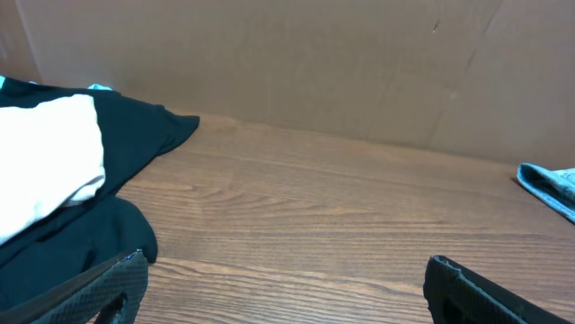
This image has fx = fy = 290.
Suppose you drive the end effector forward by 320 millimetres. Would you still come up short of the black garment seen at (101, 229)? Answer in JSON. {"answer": false}
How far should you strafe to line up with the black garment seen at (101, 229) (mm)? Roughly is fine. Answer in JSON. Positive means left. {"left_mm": 186}
